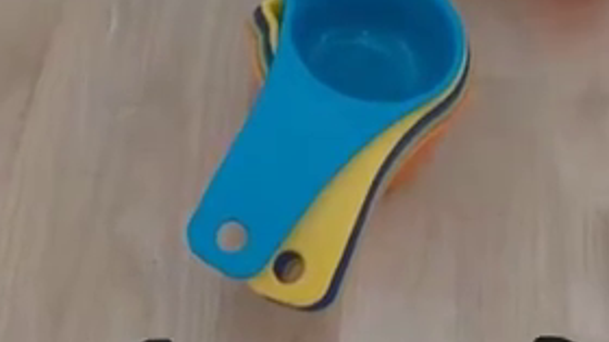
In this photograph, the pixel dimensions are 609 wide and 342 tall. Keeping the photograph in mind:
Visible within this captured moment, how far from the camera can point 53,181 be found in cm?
28.4

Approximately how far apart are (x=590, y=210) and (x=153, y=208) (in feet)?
0.60

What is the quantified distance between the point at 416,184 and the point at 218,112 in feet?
0.29

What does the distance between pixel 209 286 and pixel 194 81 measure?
0.10m

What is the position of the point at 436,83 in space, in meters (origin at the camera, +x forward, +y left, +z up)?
(0.255, -0.046, 0.030)

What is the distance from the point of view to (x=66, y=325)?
25.6cm

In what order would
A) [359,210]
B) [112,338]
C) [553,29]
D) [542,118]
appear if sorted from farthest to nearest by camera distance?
[553,29]
[542,118]
[112,338]
[359,210]

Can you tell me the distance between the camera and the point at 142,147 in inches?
11.66

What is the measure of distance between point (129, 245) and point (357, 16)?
0.404 feet

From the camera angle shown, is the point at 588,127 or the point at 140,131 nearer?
the point at 140,131

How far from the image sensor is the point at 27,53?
312mm

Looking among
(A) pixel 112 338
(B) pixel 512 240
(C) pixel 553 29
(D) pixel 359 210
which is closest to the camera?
(D) pixel 359 210

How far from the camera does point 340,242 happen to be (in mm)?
226

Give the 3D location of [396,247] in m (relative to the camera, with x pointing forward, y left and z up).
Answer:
(0.286, -0.037, -0.031)

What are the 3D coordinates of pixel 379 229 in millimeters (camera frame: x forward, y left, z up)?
(289, -30, -24)

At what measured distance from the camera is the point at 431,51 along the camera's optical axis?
267mm

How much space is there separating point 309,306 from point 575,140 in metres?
0.16

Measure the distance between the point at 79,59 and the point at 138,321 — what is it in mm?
123

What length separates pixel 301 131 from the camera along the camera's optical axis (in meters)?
0.23

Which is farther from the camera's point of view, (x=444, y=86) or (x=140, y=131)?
(x=140, y=131)

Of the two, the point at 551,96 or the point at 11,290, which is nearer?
the point at 11,290

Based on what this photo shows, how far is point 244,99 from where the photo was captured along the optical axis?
12.32 inches

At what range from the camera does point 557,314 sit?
0.28 metres
